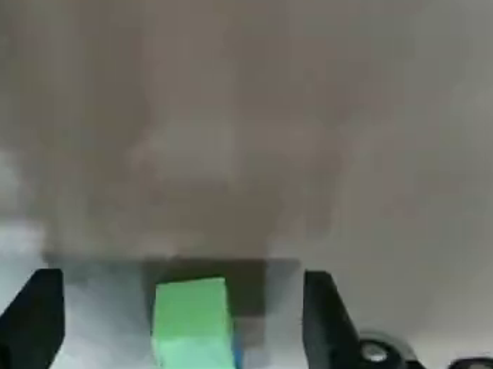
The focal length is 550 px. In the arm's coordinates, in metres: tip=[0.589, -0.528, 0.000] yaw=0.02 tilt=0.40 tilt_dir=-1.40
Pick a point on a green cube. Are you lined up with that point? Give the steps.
Green cube: pixel (191, 321)
Where the gripper would land: (185, 290)
Gap right in the picture ≈ 0.002 m
Gap up in the picture ≈ 0.013 m (as if seen from straight overhead; perspective puts the point's pixel below the landing spot)
Picture right, in the arm's axes = (cos(yaw), sin(yaw)) = (cos(0.02), sin(0.02)) = (1.000, 0.020)
Picture up, in the arm's axes = (-sin(yaw), cos(yaw)) = (-0.020, 1.000)
Move = gap right * picture right + gap up * picture up = 0.002 * (1.000, 0.020) + 0.013 * (-0.020, 1.000) = (0.002, 0.013) m
Goal = tip + move = (0.589, -0.528) + (0.002, 0.013) = (0.591, -0.515) m
Length of the move = sqrt(0.002^2 + 0.013^2) = 0.013 m
Lined up (within 0.02 m)? 0.013 < 0.02, so yes
